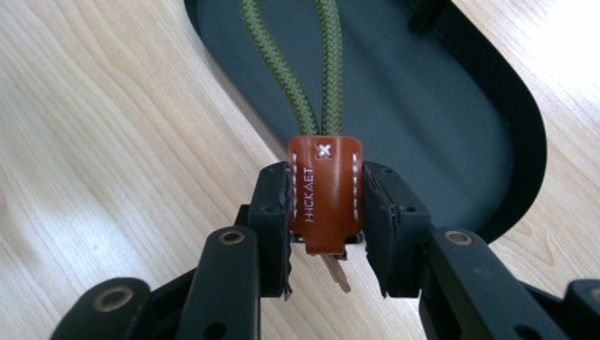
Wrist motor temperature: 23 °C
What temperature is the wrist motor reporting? The wrist motor is reporting 23 °C.
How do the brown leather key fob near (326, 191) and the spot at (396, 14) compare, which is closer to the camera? brown leather key fob near (326, 191)
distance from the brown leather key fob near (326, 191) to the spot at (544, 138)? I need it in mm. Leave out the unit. 183
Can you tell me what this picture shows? A black robot gripper holds a brown leather tag on a green cord, above a light wood-grain surface with a dark rounded tray on it.
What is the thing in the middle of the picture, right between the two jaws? It's a brown leather key fob with white stitching.
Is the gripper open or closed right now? Closed on an object.
